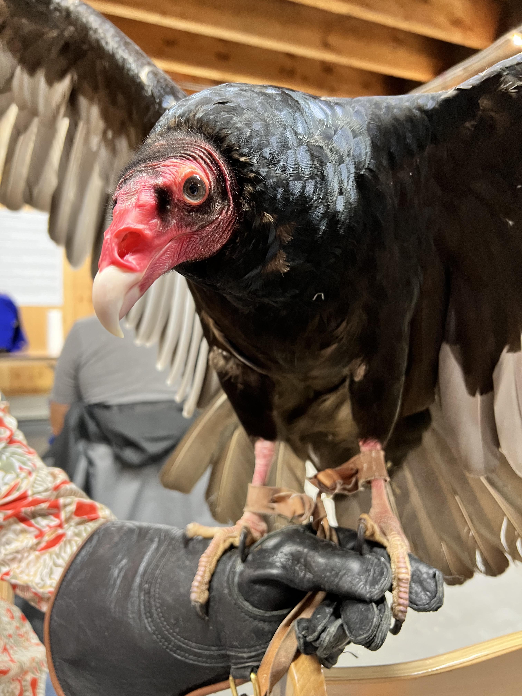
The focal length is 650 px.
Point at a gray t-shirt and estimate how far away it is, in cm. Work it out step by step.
Location: (107, 368)
Opposite edges: (58, 358), (175, 385)
Span in the image = sqrt((175 - 58)^2 + (385 - 358)^2) = 120 px
Actual span: about 40.9 cm
Distance = focal length * actual span / span in the image = 650 * 40.9 / 120 = 221.5 cm
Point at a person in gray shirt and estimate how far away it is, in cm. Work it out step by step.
Location: (120, 426)
Opposite edges: (76, 322), (161, 523)
Span in the image = sqrt((161 - 76)^2 + (523 - 322)^2) = 218 px
Actual span: about 73.9 cm
Distance = focal length * actual span / span in the image = 650 * 73.9 / 218 = 220.3 cm
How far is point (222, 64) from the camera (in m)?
1.622
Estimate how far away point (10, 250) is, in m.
2.528
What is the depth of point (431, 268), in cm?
133.5
